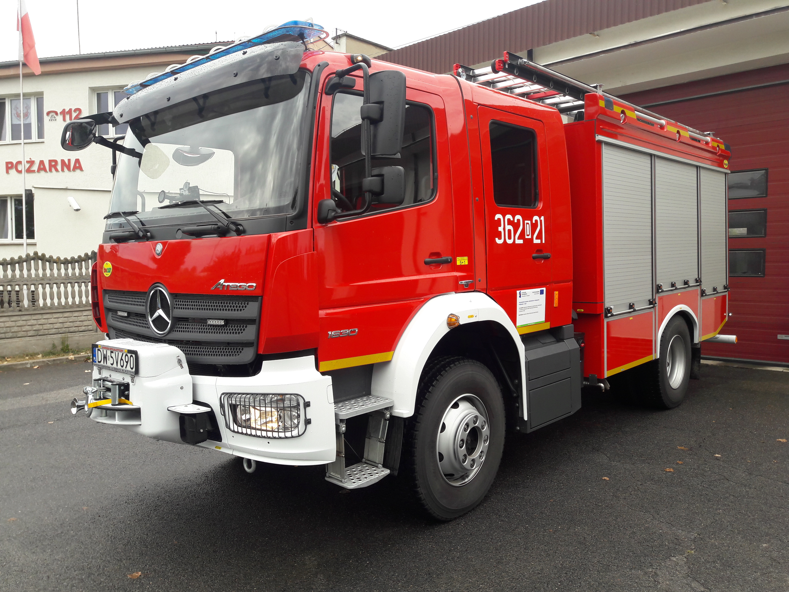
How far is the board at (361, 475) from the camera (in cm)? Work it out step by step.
Opposite edges: (325, 479), (389, 470)
Real size ≈ 36.1 cm
Apparent size = sqrt((389 - 325)^2 + (479 - 470)^2) = 65 px
Focal length ≈ 640 px
Distance = focal length * real size / apparent size = 640 * 36.1 / 65 = 355.4 cm
